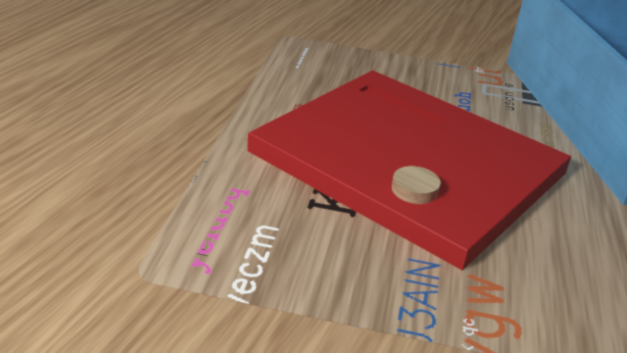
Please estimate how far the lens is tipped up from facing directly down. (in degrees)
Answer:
roughly 56°
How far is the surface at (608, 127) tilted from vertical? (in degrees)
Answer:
roughly 0°
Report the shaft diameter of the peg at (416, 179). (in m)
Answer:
roughly 0.03 m
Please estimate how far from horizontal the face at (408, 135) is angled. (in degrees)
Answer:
roughly 0°
